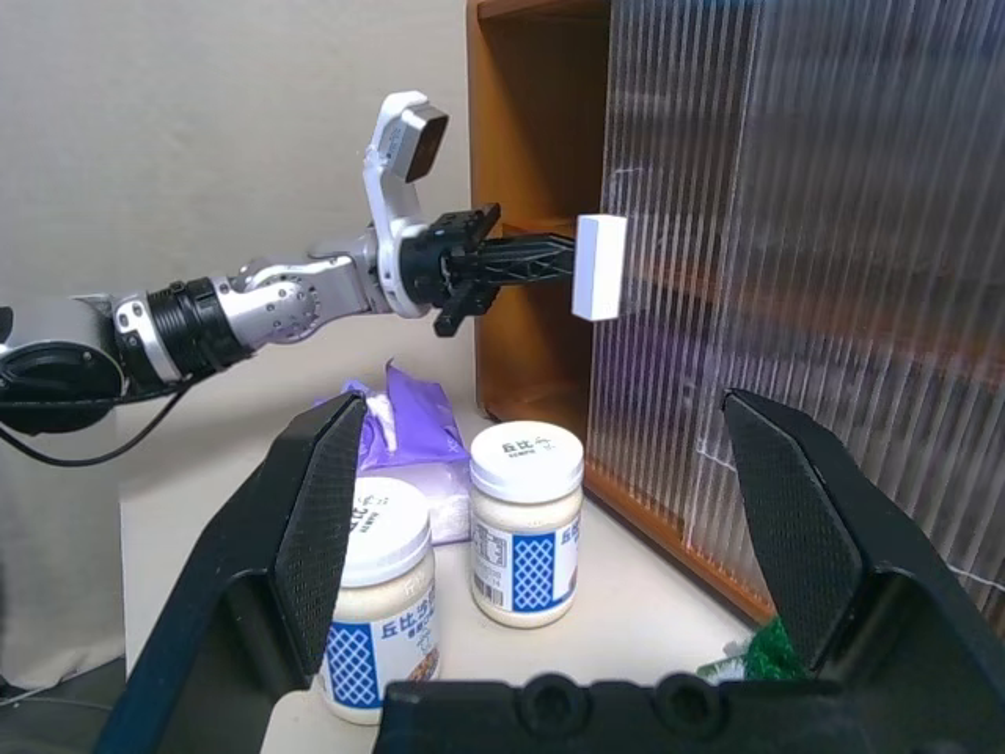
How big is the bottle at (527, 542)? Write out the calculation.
True size ≈ 10.2 cm
Edges: (527, 421), (527, 627)
Apparent size = 627 - 421 = 206 px
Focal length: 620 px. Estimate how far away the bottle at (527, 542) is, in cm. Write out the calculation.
Depth = focal length · true size / apparent size = 620 · 10.2 / 206 = 30.7 cm
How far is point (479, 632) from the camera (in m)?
0.31
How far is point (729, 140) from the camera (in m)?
0.26
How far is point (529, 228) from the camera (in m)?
0.41
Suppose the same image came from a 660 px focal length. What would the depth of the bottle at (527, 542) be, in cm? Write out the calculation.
Depth = focal length · true size / apparent size = 660 · 10.2 / 206 = 32.7 cm
